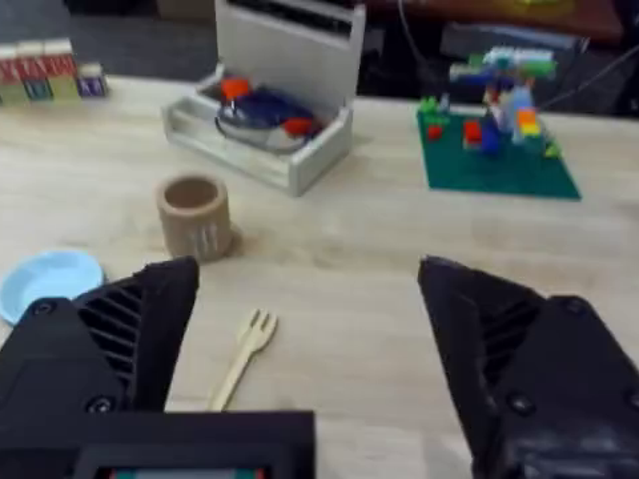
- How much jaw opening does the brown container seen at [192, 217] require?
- 5.7 centimeters
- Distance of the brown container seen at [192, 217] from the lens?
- 39.3 centimeters
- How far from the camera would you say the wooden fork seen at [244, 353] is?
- 36.3 centimeters
